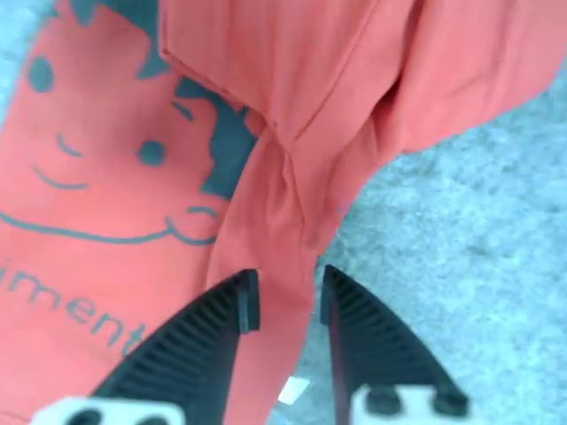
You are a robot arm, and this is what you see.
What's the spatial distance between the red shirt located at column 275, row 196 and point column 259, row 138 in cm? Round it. It's about 2 cm.
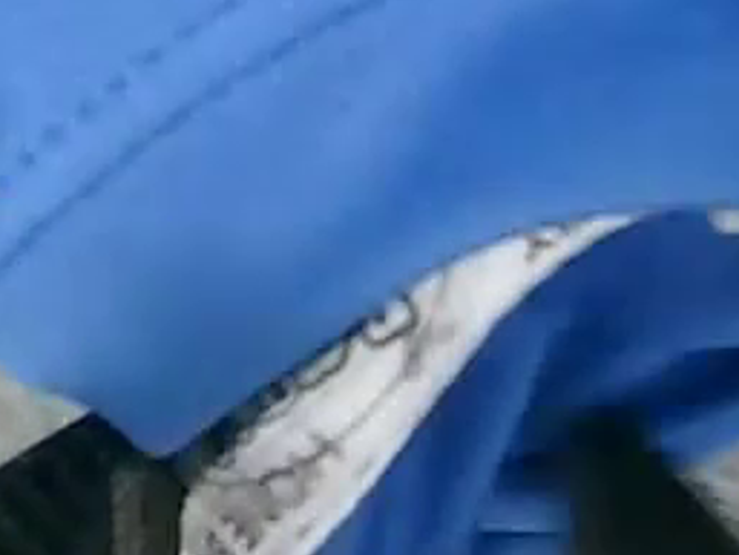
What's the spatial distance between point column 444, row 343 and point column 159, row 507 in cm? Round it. It's about 3 cm.
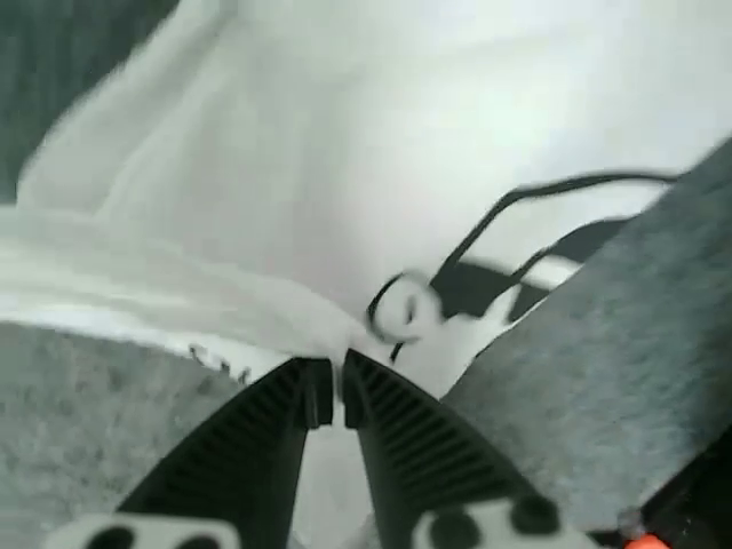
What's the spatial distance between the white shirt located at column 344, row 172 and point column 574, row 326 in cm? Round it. It's about 11 cm.
